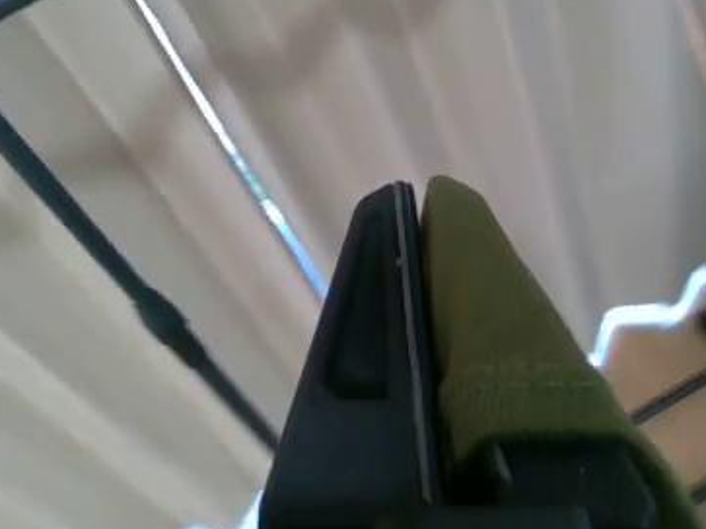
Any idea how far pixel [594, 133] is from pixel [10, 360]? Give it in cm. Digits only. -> 89.2
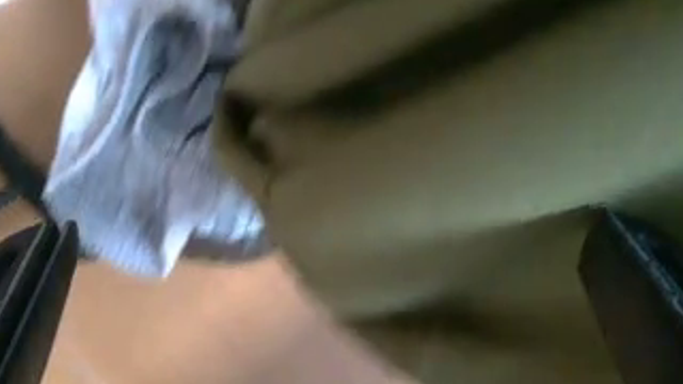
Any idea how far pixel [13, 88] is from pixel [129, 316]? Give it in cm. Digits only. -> 36.8
